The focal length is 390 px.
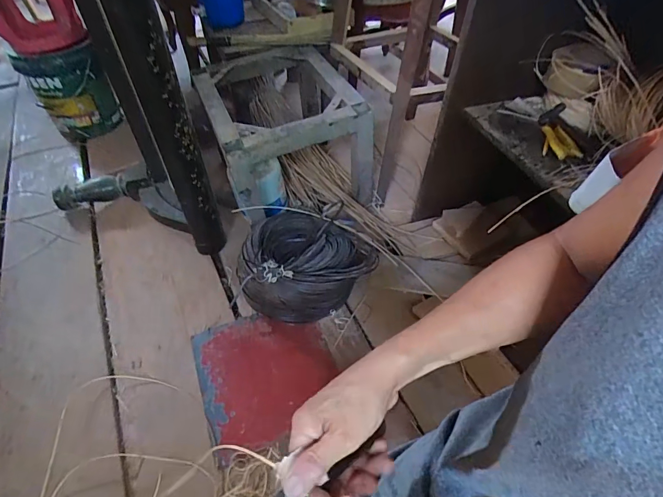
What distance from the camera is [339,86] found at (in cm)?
108.8

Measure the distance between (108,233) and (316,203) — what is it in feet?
2.11

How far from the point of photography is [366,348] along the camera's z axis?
3.212 feet

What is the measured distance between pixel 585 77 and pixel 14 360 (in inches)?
56.42

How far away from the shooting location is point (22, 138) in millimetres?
1545

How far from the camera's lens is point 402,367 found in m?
0.34

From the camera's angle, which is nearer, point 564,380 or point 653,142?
point 564,380

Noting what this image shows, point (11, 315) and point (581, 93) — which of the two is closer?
point (581, 93)

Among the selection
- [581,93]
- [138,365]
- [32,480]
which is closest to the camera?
[32,480]

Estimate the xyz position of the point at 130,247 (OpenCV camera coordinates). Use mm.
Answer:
(-598, -4, 1172)

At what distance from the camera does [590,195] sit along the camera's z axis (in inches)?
25.85

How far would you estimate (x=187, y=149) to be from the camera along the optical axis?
0.89m

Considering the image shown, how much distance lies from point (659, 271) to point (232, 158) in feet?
2.84

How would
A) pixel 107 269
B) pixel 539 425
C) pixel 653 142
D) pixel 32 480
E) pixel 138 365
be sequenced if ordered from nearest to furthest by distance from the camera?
pixel 539 425
pixel 653 142
pixel 32 480
pixel 138 365
pixel 107 269

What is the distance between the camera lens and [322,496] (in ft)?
1.00

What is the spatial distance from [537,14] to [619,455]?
95.2cm

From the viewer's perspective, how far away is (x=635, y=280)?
8.79 inches

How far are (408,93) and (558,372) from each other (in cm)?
87.2

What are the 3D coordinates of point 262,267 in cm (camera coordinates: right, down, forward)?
(-16.4, 4.4, 93.5)

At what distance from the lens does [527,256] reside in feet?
1.22

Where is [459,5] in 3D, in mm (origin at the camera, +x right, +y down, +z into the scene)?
(542, -1032, 1671)

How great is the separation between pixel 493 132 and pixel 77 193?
1.22m
